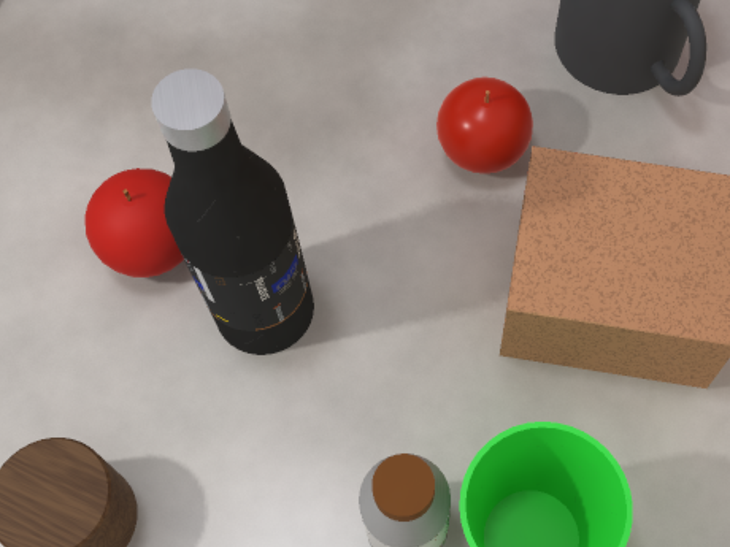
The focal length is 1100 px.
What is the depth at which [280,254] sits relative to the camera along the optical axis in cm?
55.8

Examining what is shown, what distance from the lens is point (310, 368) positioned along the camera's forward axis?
0.654 metres

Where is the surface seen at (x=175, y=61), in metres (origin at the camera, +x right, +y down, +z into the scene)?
(-0.127, -0.143, 0.747)

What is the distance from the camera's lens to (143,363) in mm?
661

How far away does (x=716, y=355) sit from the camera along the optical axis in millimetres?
585

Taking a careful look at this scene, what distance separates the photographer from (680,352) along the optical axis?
59.1 cm

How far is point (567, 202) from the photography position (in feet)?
1.989

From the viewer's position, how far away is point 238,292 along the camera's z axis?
57.1cm

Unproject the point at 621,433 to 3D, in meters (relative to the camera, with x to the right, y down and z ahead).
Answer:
(0.148, 0.093, 0.627)

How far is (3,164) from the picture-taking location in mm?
722

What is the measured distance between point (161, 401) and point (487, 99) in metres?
0.263

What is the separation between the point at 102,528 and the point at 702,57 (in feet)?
1.391

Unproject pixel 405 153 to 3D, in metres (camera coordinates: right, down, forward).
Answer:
(0.026, -0.078, 0.710)

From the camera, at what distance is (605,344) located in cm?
60.1
